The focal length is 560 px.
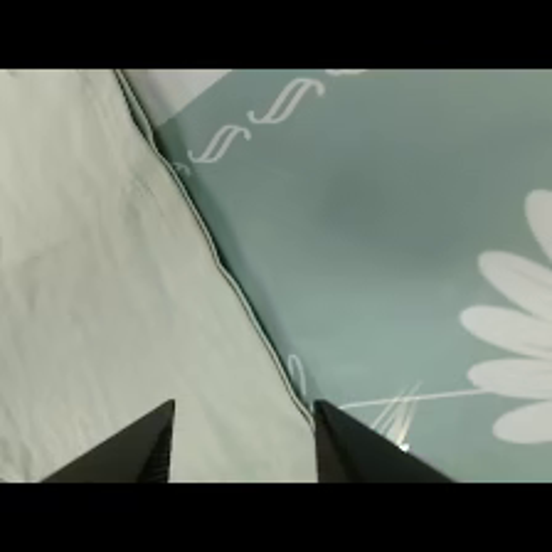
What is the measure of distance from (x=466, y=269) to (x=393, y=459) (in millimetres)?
79

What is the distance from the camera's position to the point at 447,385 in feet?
0.710

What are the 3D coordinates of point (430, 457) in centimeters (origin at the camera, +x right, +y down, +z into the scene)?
(7.9, 6.2, 23.5)

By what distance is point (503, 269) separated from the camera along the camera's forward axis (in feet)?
0.602

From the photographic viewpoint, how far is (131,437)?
0.157 metres

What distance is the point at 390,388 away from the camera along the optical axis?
23.3cm

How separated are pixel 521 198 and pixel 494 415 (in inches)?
3.28

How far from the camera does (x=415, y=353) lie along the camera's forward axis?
0.720 ft

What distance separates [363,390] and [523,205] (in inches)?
4.04

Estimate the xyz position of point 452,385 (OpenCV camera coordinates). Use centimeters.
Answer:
(8.1, 3.0, 21.5)

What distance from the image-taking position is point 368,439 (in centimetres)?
15.9

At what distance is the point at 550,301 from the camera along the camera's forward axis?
0.587 ft

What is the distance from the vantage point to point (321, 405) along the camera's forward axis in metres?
0.191

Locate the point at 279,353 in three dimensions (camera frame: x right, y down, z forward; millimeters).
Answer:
(18, 22, 261)

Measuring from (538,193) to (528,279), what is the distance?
2.8 cm

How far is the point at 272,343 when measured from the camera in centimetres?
26.1
